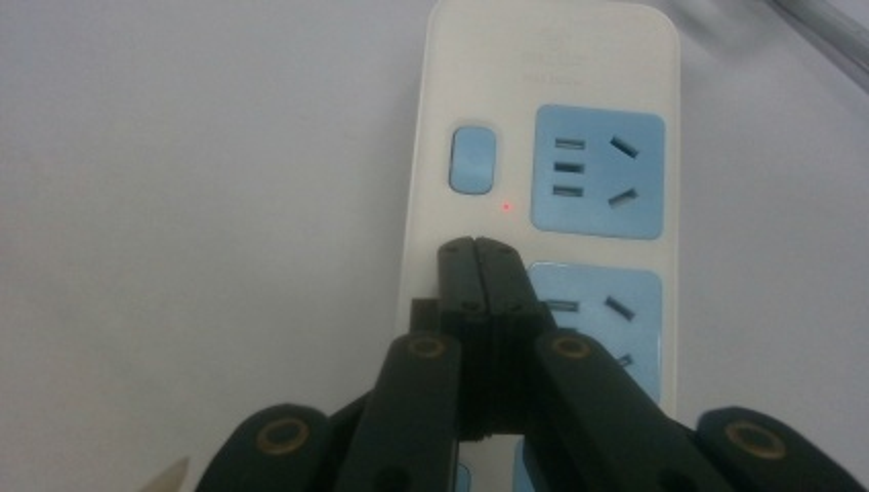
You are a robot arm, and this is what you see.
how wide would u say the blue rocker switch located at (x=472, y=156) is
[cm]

1.1 centimeters

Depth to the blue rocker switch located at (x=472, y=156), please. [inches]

4.6 inches

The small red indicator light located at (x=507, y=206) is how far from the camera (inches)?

4.5 inches

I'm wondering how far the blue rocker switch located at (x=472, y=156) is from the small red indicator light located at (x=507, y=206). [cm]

1.6 centimeters

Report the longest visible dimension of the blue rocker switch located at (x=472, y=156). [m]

0.018 meters

